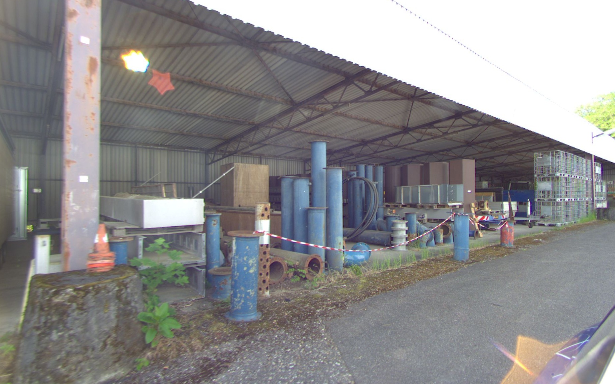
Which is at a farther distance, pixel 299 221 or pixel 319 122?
pixel 319 122

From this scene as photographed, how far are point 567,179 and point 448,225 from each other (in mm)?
14114

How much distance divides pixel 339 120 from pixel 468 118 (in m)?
5.86

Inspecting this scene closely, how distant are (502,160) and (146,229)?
119 feet

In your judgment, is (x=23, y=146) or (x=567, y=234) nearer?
(x=567, y=234)

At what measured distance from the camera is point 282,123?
15.7m

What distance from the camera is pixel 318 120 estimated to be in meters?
15.6

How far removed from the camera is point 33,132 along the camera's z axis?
14.1 metres

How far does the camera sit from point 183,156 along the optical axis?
18.5 metres

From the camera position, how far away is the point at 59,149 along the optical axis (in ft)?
48.4

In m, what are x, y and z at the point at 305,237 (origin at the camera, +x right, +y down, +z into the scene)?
(-0.04, 0.86, 6.42)

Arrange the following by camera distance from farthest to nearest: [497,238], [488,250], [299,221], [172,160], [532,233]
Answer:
[172,160], [532,233], [497,238], [488,250], [299,221]

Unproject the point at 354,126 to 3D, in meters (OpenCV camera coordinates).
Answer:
(2.41, -3.26, 17.19)

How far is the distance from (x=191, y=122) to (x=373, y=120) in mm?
8445

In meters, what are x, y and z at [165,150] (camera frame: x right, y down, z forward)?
(-7.73, -2.18, 17.85)

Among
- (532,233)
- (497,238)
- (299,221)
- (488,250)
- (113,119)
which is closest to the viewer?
(299,221)

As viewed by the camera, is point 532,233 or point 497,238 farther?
point 532,233

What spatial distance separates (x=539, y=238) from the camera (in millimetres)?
11106

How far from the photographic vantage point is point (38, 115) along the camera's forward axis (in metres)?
12.0

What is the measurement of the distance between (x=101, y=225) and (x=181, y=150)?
16088 millimetres

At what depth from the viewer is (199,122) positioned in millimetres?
14630

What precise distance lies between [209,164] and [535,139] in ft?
75.2

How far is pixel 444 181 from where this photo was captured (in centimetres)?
1274
